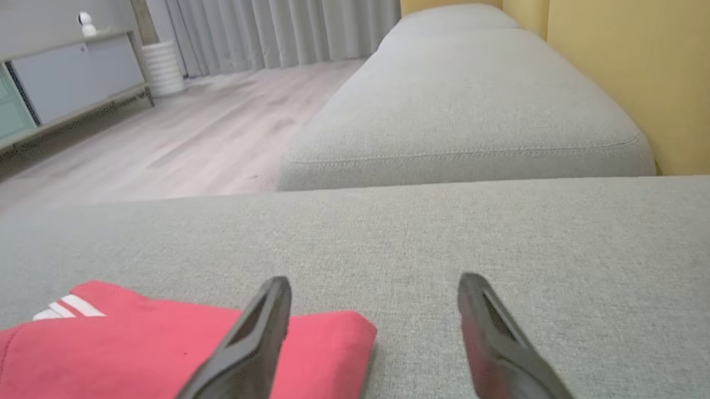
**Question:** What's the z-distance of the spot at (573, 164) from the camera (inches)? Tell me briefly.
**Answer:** Maybe 21.8 inches.

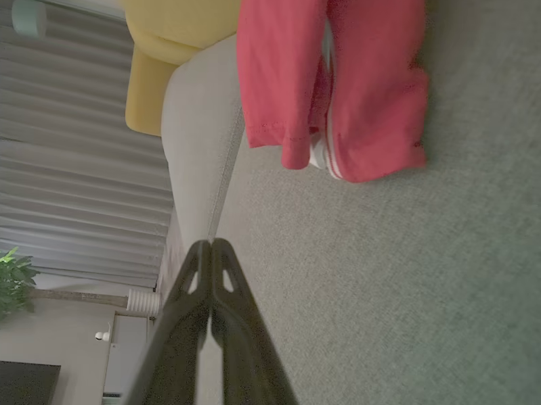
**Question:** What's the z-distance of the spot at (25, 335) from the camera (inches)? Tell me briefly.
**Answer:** Maybe 108.1 inches.

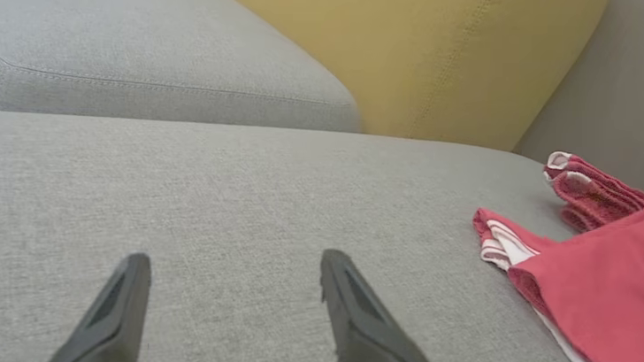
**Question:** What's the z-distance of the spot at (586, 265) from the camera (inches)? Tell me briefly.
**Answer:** Maybe 11.2 inches.

